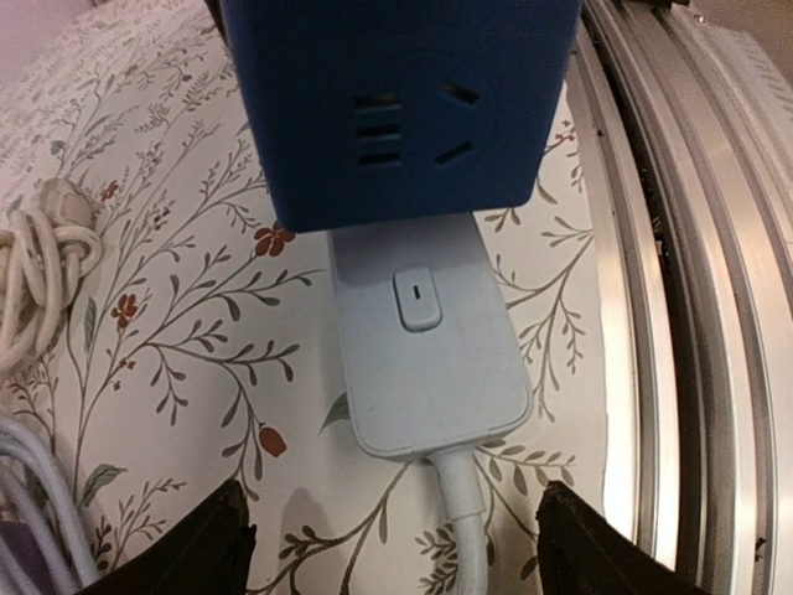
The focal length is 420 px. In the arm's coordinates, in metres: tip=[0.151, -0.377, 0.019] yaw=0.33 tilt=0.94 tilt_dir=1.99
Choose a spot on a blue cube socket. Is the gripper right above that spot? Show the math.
Blue cube socket: at (392, 108)
Going straight down, the gripper lands at: (402, 509)
Gap right in the picture ≈ 0.007 m, after correcting for the viewing angle (in raw pixels, the point is left of the landing spot)
Gap up in the picture ≈ 0.062 m
Picture right, in the arm's axes = (cos(yaw), sin(yaw)) = (cos(0.33), sin(0.33)) = (0.946, 0.324)
Picture up, in the arm's axes = (-sin(yaw), cos(yaw)) = (-0.324, 0.946)
Move = gap right · picture right + gap up · picture up = 0.007 · (0.946, 0.324) + 0.062 · (-0.324, 0.946) = (-0.013, 0.061) m
Target = tip + move = (0.151, -0.377) + (-0.013, 0.061) = (0.138, -0.316) m
Length of the move = √((-0.013)² + 0.061²) = 0.062 m
Lined up (within 0.02 m)? 0.062 ≥ 0.02, so no
